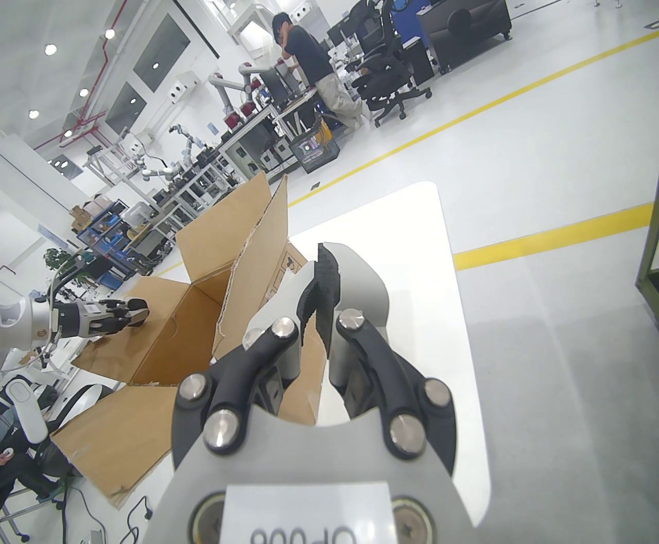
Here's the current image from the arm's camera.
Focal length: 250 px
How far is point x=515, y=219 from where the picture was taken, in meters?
about 1.084 m
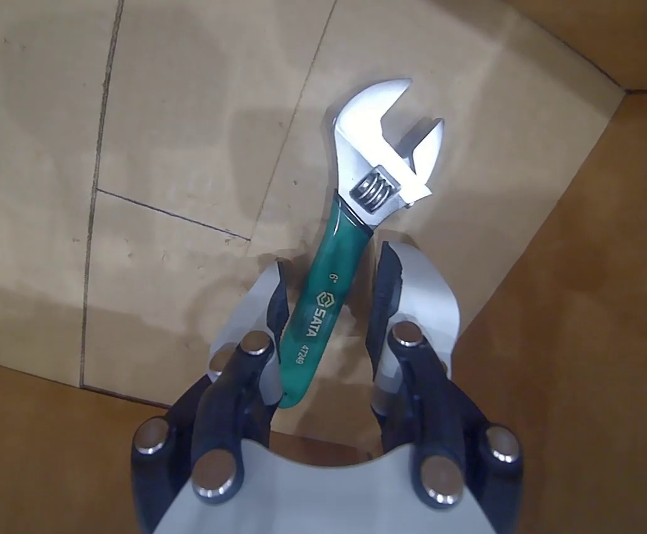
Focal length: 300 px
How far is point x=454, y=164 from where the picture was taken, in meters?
about 0.113 m
